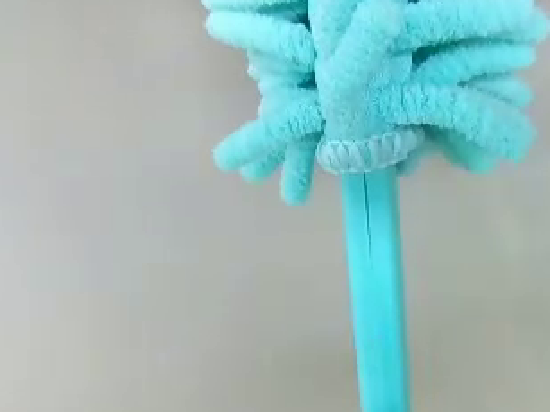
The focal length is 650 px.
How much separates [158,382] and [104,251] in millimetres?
84

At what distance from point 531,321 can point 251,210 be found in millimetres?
160

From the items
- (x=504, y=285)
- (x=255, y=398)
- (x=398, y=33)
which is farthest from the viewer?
(x=255, y=398)

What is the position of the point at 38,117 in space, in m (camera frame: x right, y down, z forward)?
(-0.148, -0.058, 0.389)

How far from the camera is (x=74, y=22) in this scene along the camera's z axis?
380 mm

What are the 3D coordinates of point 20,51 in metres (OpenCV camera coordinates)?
(-0.164, -0.103, 0.392)

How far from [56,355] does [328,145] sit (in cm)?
32.1

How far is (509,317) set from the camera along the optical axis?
31.7 cm

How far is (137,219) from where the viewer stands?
372 mm

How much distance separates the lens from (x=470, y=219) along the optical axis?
1.056 feet

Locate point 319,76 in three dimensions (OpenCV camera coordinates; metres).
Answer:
(0.009, -0.026, 0.129)

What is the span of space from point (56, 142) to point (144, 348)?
0.136 metres

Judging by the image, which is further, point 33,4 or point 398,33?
point 33,4

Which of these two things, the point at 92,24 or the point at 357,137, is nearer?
the point at 357,137

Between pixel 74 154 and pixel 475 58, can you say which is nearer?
pixel 475 58

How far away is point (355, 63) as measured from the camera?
4.84 inches

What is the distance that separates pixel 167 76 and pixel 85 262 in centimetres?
12.0

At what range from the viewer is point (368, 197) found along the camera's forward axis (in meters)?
0.126

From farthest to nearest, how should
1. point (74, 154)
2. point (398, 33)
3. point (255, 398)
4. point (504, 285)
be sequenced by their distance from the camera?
point (74, 154) > point (255, 398) > point (504, 285) > point (398, 33)

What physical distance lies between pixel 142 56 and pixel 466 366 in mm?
251

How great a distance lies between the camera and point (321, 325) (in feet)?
1.129

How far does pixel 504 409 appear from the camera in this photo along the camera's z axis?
0.318 m

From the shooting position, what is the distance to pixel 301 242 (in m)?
0.346
